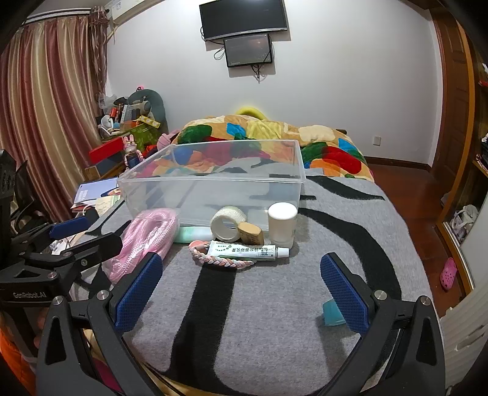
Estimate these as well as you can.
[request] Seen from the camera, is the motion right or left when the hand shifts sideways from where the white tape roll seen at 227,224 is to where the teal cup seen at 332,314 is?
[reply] right
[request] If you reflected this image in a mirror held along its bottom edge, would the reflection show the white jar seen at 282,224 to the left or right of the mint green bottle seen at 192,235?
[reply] right
